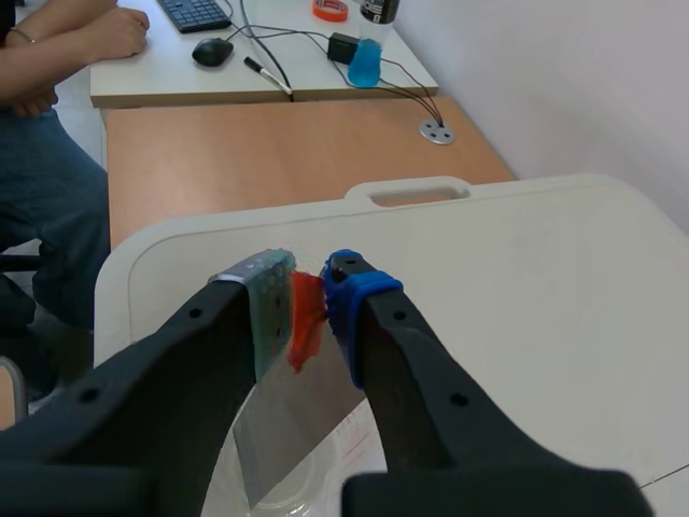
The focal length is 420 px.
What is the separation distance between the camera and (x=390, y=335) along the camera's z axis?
8.3cm

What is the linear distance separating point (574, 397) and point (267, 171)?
54.2cm

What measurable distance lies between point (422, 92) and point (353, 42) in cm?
17.9

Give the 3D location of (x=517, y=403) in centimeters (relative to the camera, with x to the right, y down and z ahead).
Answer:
(11.3, 10.1, 28.6)

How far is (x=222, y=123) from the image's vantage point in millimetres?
733

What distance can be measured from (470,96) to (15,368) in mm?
875

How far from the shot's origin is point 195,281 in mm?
296

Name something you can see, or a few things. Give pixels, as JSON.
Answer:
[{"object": "orange handle", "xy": [306, 333]}]

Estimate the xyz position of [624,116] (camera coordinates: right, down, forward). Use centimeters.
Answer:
(39.2, -19.9, 59.6)

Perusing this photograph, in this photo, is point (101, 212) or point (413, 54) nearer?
point (101, 212)

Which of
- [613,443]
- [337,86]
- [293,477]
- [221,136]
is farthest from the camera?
[337,86]

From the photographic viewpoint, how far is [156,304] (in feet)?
0.93

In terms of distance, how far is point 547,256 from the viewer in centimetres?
37.5

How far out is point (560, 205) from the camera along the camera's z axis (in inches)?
16.54

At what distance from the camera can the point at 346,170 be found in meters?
0.72

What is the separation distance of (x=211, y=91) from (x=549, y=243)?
646 millimetres

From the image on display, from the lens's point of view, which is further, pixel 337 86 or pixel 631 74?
pixel 337 86

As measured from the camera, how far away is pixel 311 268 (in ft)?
1.04
